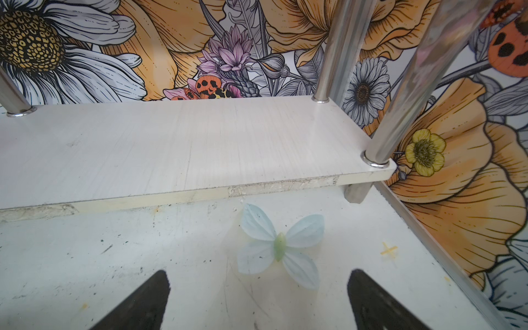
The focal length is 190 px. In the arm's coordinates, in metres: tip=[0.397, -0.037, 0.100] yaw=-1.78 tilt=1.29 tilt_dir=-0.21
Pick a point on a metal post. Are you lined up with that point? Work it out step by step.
Metal post: pixel (459, 15)
Going straight down, the gripper lands at: (258, 324)
Error right in the image ≈ 0.142 m
Error up in the image ≈ 0.137 m
Image right, in the arm's axes = (cos(yaw), sin(yaw)) = (cos(-1.78), sin(-1.78)) = (-0.208, -0.978)
Image up, in the arm's axes = (-sin(yaw), cos(yaw)) = (0.978, -0.208)
Move = error right * image right + error up * image up = 0.142 * (-0.208, -0.978) + 0.137 * (0.978, -0.208) = (0.104, -0.167) m
Goal = tip + move = (0.397, -0.037) + (0.104, -0.167) = (0.501, -0.204) m
Distance to move = sqrt(0.104^2 + (-0.167)^2) = 0.197 m
Lined up (within 0.02 m)? 0.197 >= 0.02, so no
